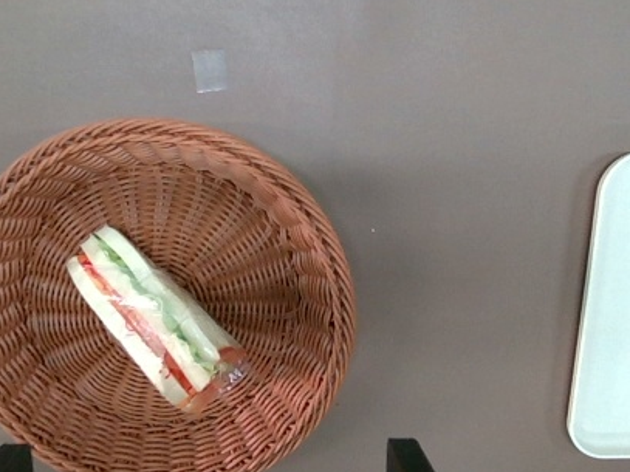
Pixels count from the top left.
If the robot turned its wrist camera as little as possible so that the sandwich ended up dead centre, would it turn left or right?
Left.

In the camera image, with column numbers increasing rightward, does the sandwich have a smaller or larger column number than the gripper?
Smaller.

